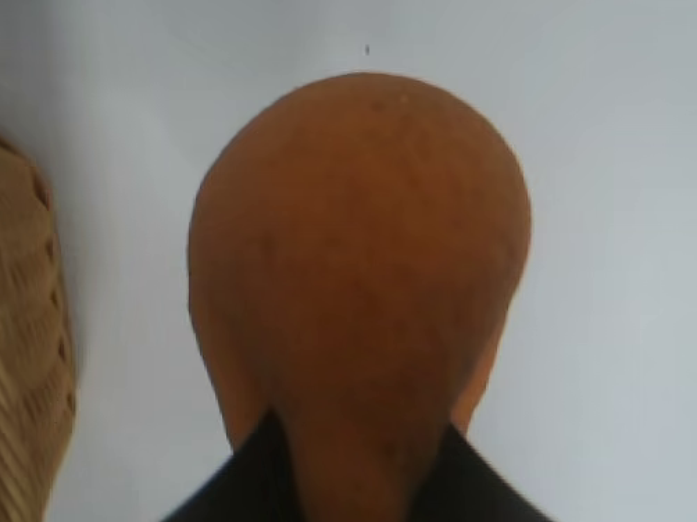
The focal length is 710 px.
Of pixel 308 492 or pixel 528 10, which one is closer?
pixel 308 492

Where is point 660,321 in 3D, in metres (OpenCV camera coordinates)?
(0.118, 0.023, 0.273)

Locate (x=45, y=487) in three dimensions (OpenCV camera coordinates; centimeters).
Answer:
(-10.4, 7.7, 25.2)

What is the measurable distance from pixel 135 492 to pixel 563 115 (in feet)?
0.780

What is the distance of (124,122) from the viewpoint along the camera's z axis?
0.893ft

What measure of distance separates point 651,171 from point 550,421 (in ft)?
0.346

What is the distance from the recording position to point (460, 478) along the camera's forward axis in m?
0.083

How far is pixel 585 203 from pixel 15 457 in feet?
0.689

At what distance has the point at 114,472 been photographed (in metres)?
0.317

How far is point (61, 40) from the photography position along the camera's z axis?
0.870ft

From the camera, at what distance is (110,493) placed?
32.1 cm

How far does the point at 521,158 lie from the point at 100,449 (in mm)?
214

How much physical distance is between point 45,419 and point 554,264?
19.4cm

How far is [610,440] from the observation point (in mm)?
289

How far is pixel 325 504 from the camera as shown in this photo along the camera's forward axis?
8.2 cm

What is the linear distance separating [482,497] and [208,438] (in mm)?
245

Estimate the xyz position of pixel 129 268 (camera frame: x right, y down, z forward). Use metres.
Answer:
(-0.088, 0.003, 0.289)

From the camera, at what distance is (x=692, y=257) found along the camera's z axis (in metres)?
0.266

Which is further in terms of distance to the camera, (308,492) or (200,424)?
(200,424)

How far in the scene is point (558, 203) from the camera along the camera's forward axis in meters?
0.265
